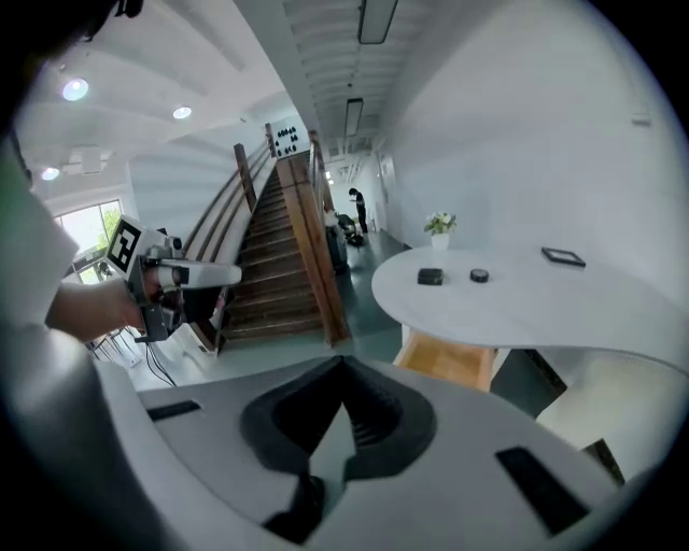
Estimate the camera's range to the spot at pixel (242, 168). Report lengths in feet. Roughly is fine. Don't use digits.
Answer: Eight feet.
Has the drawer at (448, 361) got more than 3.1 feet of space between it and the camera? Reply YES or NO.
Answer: NO.
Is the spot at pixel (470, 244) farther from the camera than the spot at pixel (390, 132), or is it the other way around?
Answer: The spot at pixel (390, 132).
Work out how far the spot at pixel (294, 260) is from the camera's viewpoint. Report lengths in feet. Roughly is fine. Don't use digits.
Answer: Six feet.
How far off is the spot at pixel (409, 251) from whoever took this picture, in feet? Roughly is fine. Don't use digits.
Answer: Two feet.
